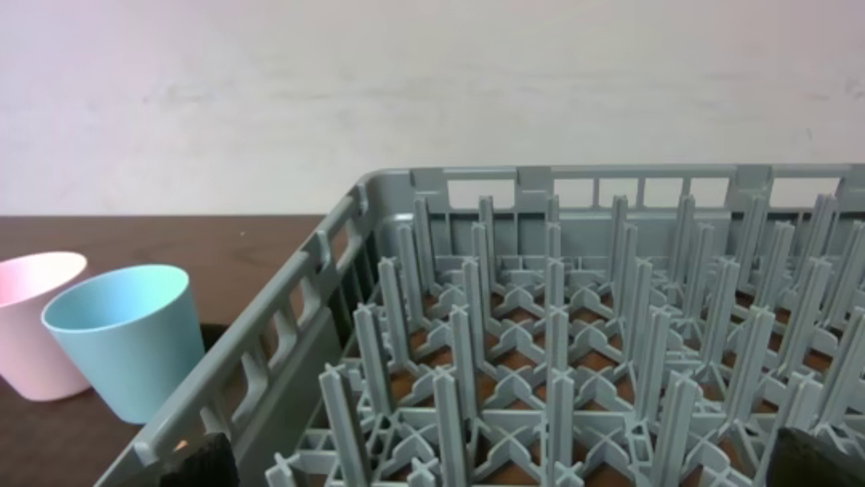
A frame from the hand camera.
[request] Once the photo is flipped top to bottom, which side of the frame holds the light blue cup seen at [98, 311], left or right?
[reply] Left
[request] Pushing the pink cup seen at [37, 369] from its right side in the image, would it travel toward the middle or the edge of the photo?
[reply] The edge
